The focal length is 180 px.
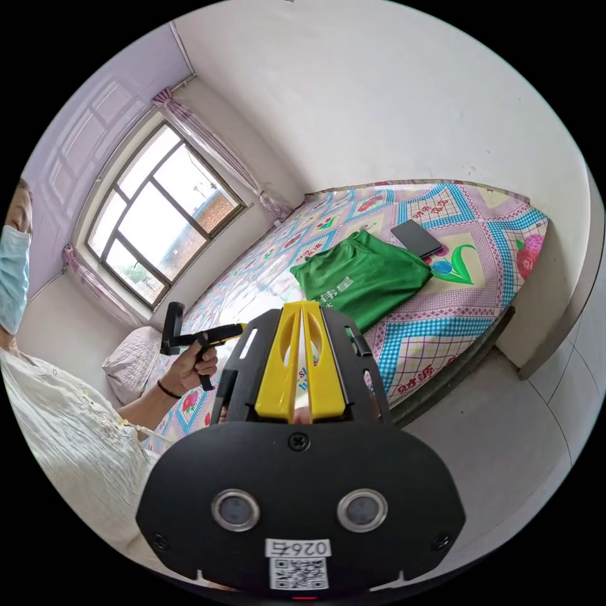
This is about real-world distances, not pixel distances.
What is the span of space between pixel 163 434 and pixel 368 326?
1.217 meters

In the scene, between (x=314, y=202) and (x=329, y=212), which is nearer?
(x=329, y=212)

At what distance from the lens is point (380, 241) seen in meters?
0.589

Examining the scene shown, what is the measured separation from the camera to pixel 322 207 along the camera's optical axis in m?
1.385

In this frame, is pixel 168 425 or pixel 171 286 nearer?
pixel 168 425

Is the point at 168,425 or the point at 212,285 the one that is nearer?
the point at 168,425

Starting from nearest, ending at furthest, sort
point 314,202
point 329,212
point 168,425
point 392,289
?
point 392,289, point 168,425, point 329,212, point 314,202

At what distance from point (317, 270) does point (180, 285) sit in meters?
2.359

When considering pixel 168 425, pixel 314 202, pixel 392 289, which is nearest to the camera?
pixel 392 289

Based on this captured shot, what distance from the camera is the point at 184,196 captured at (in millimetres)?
1780

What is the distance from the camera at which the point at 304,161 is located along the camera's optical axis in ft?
4.443

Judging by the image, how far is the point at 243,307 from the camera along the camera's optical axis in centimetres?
105.8

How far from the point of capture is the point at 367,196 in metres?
0.969

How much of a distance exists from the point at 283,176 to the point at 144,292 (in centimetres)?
276.9

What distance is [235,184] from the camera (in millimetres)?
1792

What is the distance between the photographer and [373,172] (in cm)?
81.9

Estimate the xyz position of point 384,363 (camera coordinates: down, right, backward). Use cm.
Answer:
(13.5, 19.8, -40.4)

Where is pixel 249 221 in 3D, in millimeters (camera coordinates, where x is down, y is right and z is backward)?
(-1115, -692, -2061)

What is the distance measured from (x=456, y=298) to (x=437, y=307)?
59mm

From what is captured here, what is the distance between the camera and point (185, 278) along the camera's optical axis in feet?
7.154

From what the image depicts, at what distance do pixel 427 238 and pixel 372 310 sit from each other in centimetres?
31.8

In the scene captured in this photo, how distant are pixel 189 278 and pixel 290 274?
6.658 feet

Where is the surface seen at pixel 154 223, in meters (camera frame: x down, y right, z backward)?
(-1.194, -2.092, -1.818)
